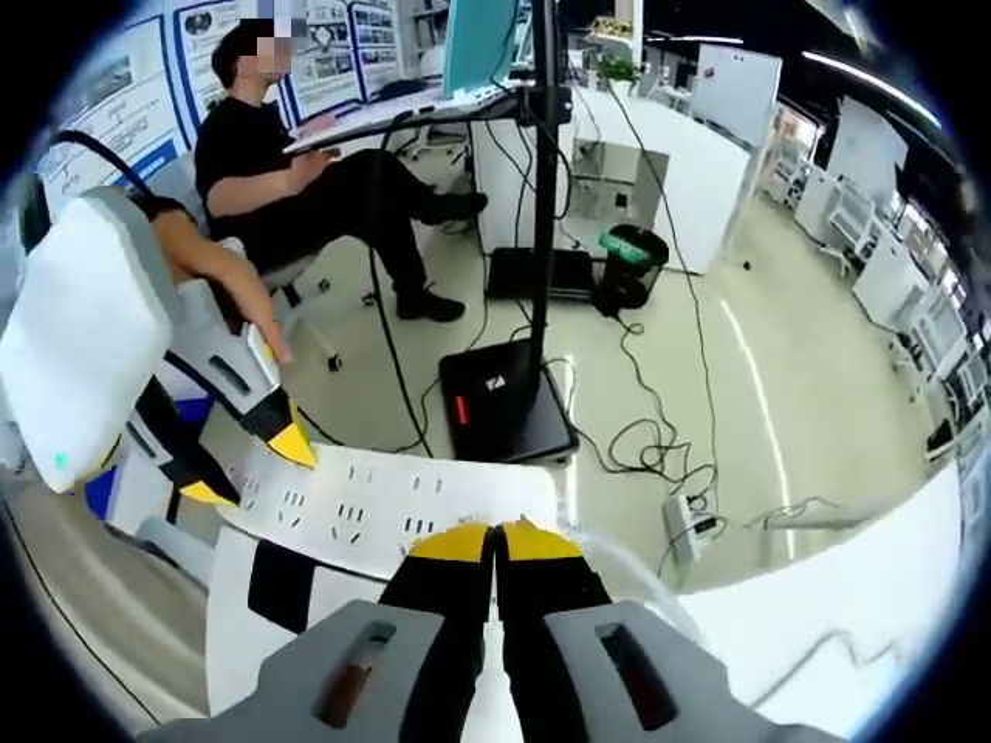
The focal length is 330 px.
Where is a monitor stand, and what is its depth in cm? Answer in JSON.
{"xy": [507, 417], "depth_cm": 97.6}
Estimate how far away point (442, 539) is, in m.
0.092
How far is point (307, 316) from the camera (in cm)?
136.8
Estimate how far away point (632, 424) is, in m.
1.014
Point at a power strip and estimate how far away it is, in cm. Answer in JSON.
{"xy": [689, 527], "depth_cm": 73.2}
